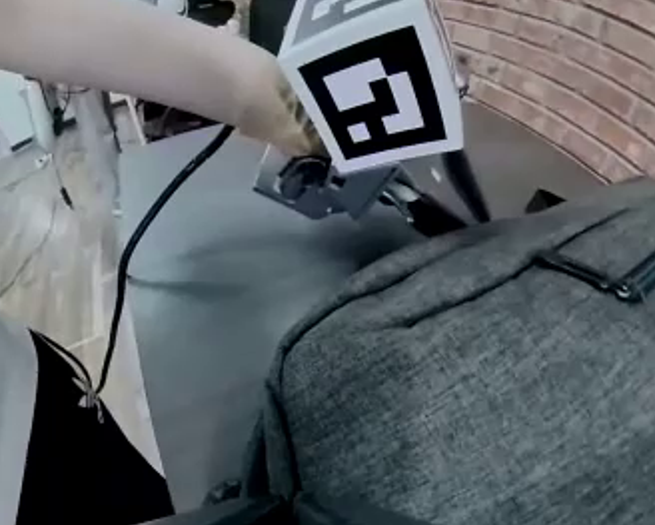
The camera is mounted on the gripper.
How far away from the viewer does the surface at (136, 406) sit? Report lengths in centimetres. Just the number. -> 79.0
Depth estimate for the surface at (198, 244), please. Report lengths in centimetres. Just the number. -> 26.5
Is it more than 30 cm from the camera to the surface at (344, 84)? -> No.
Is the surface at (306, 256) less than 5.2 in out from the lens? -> No.
